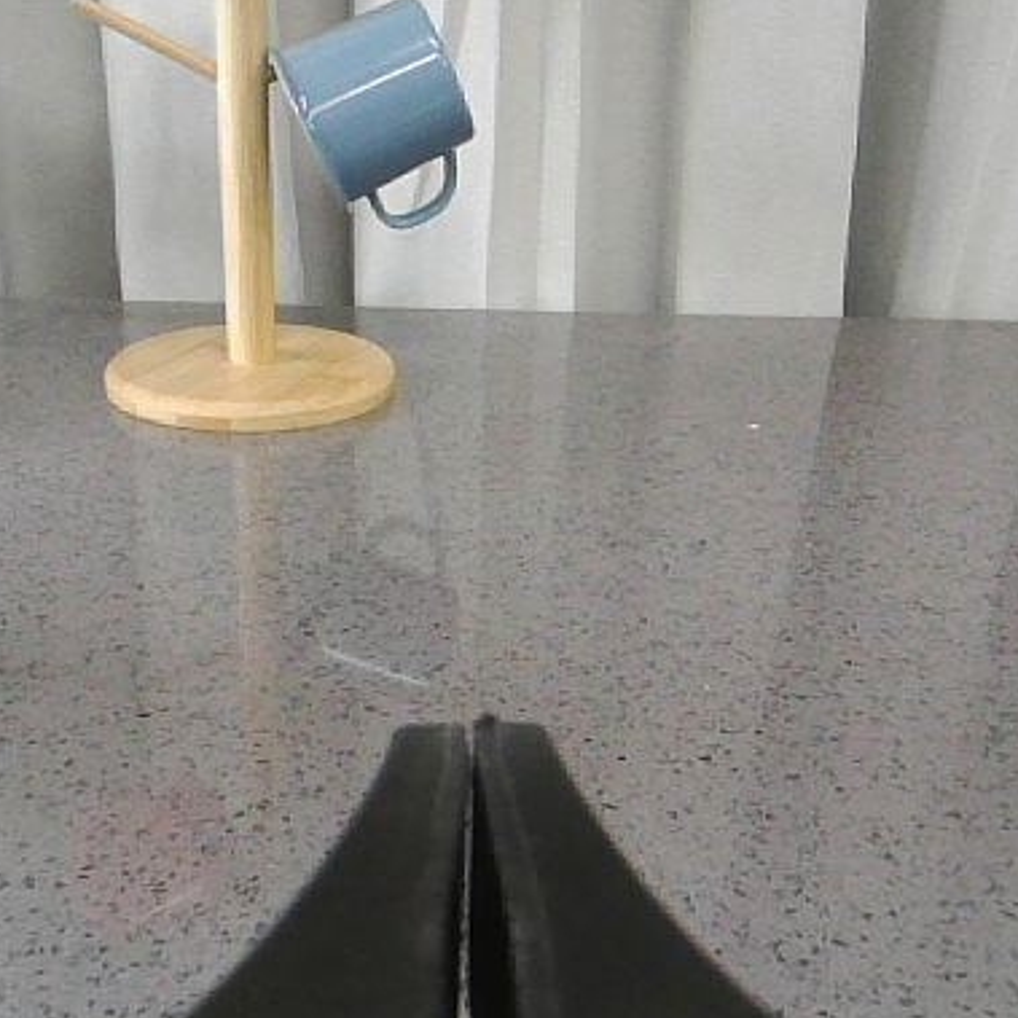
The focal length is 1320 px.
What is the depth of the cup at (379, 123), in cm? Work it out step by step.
Actual size: about 6.8 cm
Endpoints: (317, 150), (461, 89)
Apparent size = sqrt((461 - 317)^2 + (150 - 89)^2) = 156 px
Distance from the camera = focal length * actual size / apparent size = 1320 * 6.8 / 156 = 57.5 cm
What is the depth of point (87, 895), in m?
0.283
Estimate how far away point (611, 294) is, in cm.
77.5
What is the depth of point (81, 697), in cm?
36.0
